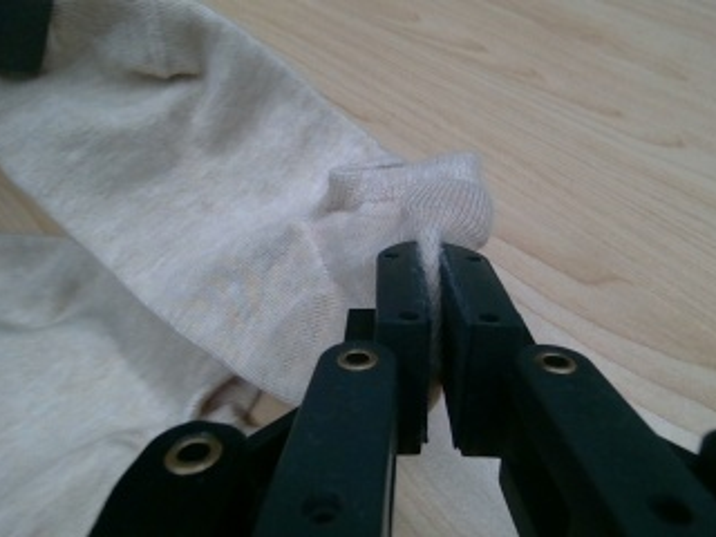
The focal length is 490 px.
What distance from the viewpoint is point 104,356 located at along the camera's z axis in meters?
0.130

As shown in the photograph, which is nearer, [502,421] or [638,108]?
[502,421]

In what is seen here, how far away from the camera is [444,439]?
14.1 centimetres

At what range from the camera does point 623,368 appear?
0.504ft

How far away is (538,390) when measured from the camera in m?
0.061

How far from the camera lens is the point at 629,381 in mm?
151

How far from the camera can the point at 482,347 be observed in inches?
2.85

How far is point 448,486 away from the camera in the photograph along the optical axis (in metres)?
0.134

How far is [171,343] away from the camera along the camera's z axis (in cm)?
12.7

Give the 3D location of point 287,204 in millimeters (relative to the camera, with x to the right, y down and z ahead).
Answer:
(-19, -17, 134)

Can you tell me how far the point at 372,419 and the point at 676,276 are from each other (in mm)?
170

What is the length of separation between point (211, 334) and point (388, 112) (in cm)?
16.4

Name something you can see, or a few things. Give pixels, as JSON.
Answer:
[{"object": "cuff", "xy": [419, 191]}]

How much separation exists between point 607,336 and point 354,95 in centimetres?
16.4

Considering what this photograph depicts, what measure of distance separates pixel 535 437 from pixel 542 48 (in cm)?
27.3

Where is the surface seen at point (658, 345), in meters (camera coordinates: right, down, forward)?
(0.102, 0.026, 0.158)

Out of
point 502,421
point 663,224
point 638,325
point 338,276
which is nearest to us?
point 502,421

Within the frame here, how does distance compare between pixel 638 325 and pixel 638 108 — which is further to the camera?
pixel 638 108
